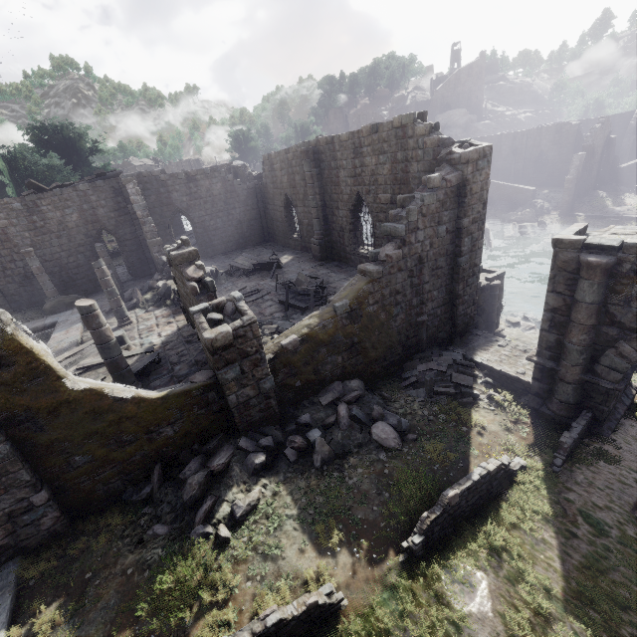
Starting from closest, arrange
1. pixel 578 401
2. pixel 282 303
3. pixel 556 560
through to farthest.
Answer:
pixel 556 560 → pixel 578 401 → pixel 282 303

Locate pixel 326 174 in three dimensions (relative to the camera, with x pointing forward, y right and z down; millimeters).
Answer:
(18000, 478, -8128)

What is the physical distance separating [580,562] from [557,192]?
45402 millimetres

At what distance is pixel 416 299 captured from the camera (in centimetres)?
1211

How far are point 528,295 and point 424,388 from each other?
17.8 meters

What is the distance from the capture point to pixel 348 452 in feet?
29.7

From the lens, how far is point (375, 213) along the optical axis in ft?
51.2

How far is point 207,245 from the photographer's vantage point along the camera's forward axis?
26.4m

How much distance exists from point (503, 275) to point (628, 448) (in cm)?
806

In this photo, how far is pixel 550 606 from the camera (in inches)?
217

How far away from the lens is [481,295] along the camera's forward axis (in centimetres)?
1422

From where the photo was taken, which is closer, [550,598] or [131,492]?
[550,598]

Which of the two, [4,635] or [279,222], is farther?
[279,222]

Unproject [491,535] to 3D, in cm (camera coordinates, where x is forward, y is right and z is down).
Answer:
(642, 348, 438)

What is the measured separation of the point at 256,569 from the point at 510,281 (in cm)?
2784

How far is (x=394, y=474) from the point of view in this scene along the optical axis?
8.38 meters

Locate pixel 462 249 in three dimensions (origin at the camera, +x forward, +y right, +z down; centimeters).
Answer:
(1204, 544, -261)

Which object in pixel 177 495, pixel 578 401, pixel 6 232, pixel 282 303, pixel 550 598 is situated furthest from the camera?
pixel 6 232

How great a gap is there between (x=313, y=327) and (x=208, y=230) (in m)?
19.8

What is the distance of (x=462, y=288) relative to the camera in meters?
12.9

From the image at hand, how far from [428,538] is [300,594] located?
2.75 meters

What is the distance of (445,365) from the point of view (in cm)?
1208

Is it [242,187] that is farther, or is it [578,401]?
[242,187]
